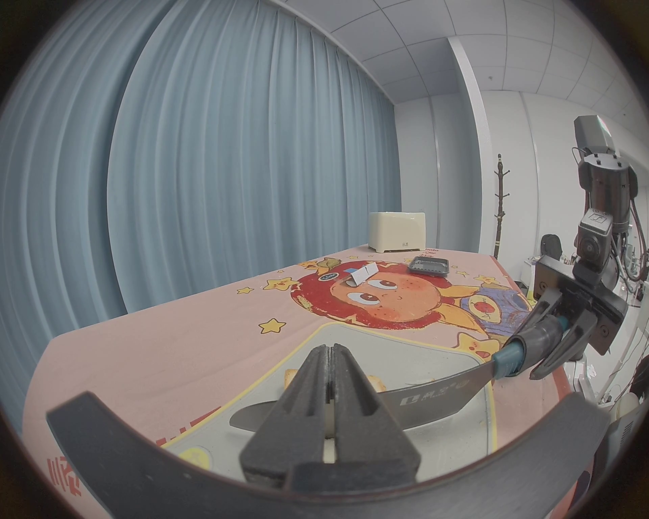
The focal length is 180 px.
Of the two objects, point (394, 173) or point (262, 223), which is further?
point (394, 173)

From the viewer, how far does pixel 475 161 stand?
175.8 cm

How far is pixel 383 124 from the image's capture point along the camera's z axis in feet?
6.714

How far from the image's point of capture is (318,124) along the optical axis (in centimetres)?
114.1

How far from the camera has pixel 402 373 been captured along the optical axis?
0.457 ft

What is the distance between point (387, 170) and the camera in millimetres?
2218

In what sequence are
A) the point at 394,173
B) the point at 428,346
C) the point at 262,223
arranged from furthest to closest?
the point at 394,173
the point at 262,223
the point at 428,346

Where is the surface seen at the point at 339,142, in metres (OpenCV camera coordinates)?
(0.138, -1.017, 1.380)

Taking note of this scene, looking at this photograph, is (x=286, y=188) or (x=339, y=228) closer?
(x=286, y=188)

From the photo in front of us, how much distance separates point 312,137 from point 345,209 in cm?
66.5

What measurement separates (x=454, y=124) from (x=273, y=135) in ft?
9.002

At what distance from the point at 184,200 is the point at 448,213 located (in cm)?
304.0

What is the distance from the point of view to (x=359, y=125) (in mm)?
1601

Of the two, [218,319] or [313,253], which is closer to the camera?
[218,319]

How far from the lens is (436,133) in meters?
2.064

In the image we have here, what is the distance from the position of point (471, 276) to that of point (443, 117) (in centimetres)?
306.4

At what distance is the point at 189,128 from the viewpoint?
22.94 inches

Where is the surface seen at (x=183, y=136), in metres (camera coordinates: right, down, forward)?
(-0.663, -0.576, 0.580)

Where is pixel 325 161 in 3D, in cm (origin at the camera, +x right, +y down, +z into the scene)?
(0.9, -75.2, 126.5)

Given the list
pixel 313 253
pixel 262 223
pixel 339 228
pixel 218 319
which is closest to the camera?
pixel 218 319

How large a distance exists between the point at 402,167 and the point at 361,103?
4.446ft

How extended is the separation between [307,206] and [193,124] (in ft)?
2.794

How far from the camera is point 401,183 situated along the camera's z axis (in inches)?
104.75
